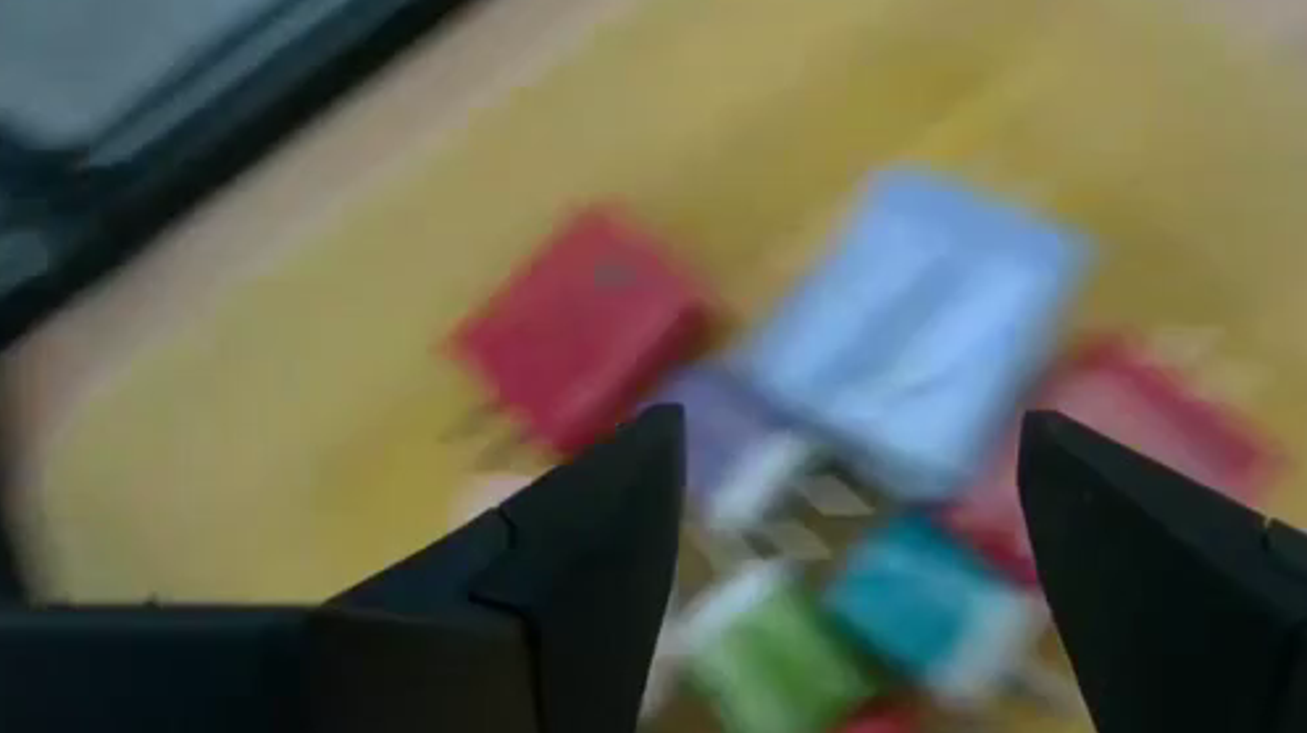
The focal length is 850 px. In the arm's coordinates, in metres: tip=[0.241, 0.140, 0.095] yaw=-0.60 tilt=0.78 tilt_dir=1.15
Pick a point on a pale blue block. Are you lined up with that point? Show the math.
Pale blue block: at (919, 327)
Spot straight below the gripper: (882, 529)
Gap right in the image ≈ 0.010 m
Gap up in the image ≈ 0.035 m
Image right, in the arm's axes = (cos(yaw), sin(yaw)) = (cos(-0.60), sin(-0.60)) = (0.825, -0.565)
Image up, in the arm's axes = (-sin(yaw), cos(yaw)) = (0.565, 0.825)
Move = gap right × image right + gap up × image up = 0.010 × (0.825, -0.565) + 0.035 × (0.565, 0.825) = (0.028, 0.023) m
Target = tip + move = (0.241, 0.140) + (0.028, 0.023) = (0.269, 0.163) m
Distance to move = √(0.028² + 0.023²) = 0.036 m
Lined up (within 0.02 m)? 0.036 ≥ 0.02, so no
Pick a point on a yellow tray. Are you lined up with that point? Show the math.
Yellow tray: at (293, 474)
Spot straight below the gripper: (882, 529)
Gap right in the image ≈ -0.168 m
Gap up in the image ≈ 0.023 m
Image right, in the arm's axes = (cos(yaw), sin(yaw)) = (cos(-0.60), sin(-0.60)) = (0.825, -0.565)
Image up, in the arm's axes = (-sin(yaw), cos(yaw)) = (0.565, 0.825)
Move = gap right × image right + gap up × image up = -0.168 × (0.825, -0.565) + 0.023 × (0.565, 0.825) = (-0.126, 0.114) m
Target = tip + move = (0.241, 0.140) + (-0.126, 0.114) = (0.115, 0.254) m
Distance to move = √((-0.126)² + 0.114²) = 0.170 m
Lined up (within 0.02 m)? 0.170 ≥ 0.02, so no
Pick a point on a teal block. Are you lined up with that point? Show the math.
Teal block: at (919, 592)
Spot straight below the gripper: (882, 529)
Gap right in the image ≈ 0.006 m
Gap up in the image ≈ -0.013 m
Image right, in the arm's axes = (cos(yaw), sin(yaw)) = (cos(-0.60), sin(-0.60)) = (0.825, -0.565)
Image up, in the arm's axes = (-sin(yaw), cos(yaw)) = (0.565, 0.825)
Move = gap right × image right + gap up × image up = 0.006 × (0.825, -0.565) + (-0.013) × (0.565, 0.825) = (-0.002, -0.014) m
Target = tip + move = (0.241, 0.140) + (-0.002, -0.014) = (0.239, 0.126) m
Distance to move = √((-0.002)² + (-0.014)²) = 0.014 m
Lined up (within 0.02 m)? 0.014 < 0.02, so yes
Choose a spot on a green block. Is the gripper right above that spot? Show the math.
Green block: at (777, 668)
Spot straight below the gripper: (882, 529)
Gap right in the image ≈ -0.023 m
Gap up in the image ≈ -0.027 m
Image right, in the arm's axes = (cos(yaw), sin(yaw)) = (cos(-0.60), sin(-0.60)) = (0.825, -0.565)
Image up, in the arm's axes = (-sin(yaw), cos(yaw)) = (0.565, 0.825)
Move = gap right × image right + gap up × image up = -0.023 × (0.825, -0.565) + (-0.027) × (0.565, 0.825) = (-0.034, -0.009) m
Target = tip + move = (0.241, 0.140) + (-0.034, -0.009) = (0.207, 0.131) m
Distance to move = √((-0.034)² + (-0.009)²) = 0.035 m
Lined up (within 0.02 m)? 0.035 ≥ 0.02, so no
